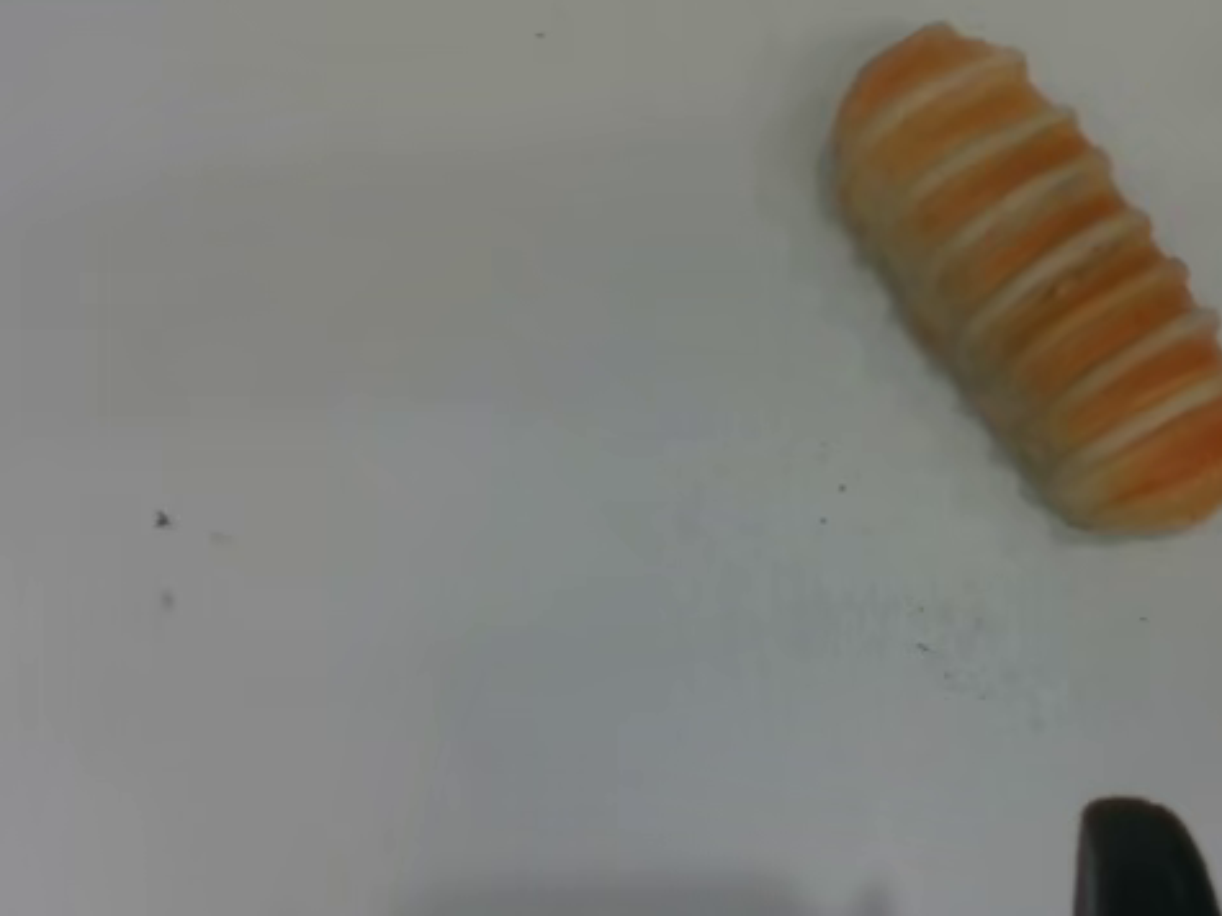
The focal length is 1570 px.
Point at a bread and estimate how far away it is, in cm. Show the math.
Pixel: (1053, 274)
Edges: (877, 58), (1201, 519)
Span in pixels = sqrt((1201 - 877)^2 + (519 - 58)^2) = 563 px
Real span ≈ 14.5 cm
Depth = focal length * real span / span in pixels = 1570 * 14.5 / 563 = 40.4 cm
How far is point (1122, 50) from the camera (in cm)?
45.1
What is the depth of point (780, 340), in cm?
42.1
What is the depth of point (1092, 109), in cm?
44.6
